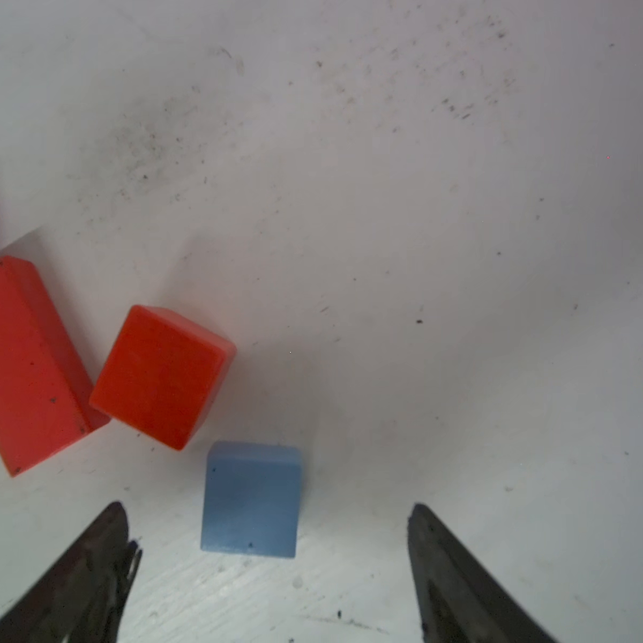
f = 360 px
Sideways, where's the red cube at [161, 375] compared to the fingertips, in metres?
left: 0.033 metres
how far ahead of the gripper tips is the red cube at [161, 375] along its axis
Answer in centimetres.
about 2.4 centimetres
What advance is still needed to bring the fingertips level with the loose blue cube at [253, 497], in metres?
about 0.016 metres
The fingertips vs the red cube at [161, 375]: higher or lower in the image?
lower
